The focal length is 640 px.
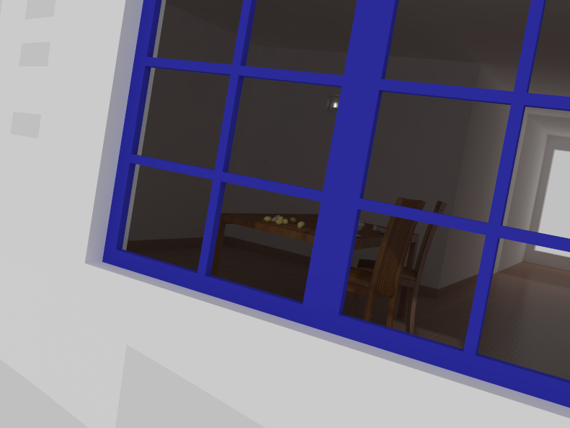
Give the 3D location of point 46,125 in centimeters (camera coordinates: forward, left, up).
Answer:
(227, 86, 32)

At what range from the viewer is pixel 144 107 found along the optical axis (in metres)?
2.20

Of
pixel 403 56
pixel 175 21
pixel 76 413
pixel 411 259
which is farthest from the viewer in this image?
pixel 403 56

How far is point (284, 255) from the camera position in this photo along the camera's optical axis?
7.68 meters

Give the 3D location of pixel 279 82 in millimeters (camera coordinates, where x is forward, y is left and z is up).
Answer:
(7728, 62, 1596)

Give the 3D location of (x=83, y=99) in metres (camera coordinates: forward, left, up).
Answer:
(2.18, 0.70, 0.40)

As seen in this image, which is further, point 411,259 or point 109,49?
point 411,259

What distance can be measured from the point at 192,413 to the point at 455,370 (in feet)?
2.64

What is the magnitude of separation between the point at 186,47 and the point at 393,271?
361 centimetres

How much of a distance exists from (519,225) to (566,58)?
5965 millimetres

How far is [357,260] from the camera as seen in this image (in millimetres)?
7256

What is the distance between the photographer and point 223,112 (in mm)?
7440

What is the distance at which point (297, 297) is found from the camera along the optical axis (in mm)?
5663

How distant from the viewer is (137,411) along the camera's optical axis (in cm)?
206

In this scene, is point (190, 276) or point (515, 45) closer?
point (190, 276)

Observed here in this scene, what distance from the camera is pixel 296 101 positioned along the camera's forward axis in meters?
7.62

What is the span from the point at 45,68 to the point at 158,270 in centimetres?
85

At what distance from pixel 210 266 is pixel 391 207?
638 millimetres

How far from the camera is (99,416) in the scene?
2.14m

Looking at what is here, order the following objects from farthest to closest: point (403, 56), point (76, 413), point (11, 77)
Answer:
point (403, 56)
point (11, 77)
point (76, 413)

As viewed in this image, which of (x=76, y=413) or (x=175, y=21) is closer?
(x=76, y=413)

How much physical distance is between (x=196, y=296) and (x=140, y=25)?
951mm

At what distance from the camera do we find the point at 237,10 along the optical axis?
605cm
